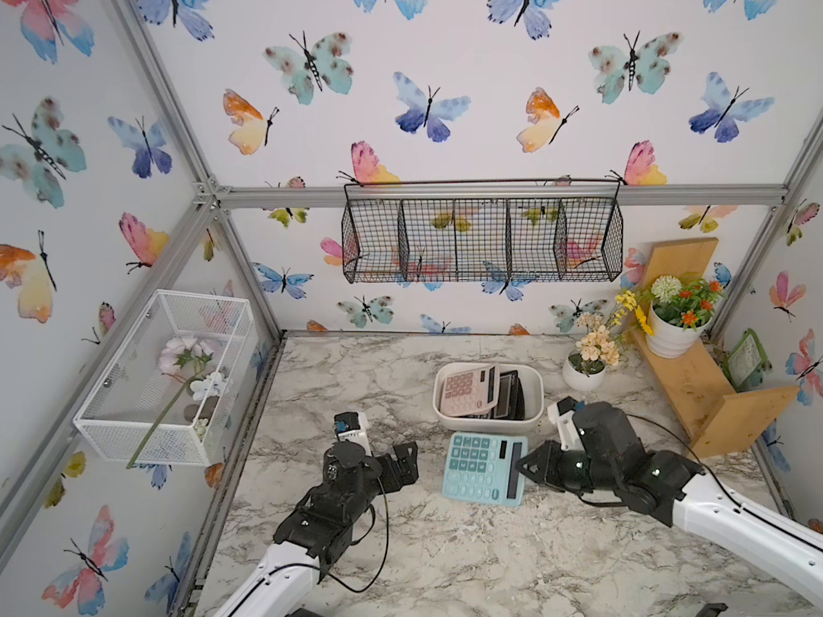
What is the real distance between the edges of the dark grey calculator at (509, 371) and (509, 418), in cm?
11.6
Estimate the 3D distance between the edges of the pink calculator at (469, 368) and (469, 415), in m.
0.12
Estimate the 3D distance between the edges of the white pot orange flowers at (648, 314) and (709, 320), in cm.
12.4
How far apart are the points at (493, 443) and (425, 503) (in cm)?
22.4
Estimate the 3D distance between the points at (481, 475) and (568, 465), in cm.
17.4
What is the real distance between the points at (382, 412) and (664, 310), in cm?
67.6
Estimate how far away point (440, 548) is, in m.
0.88
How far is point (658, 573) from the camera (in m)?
0.85
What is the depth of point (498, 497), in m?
0.78
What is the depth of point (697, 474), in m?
0.55
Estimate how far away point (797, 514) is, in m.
0.96
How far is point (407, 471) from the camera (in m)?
0.75
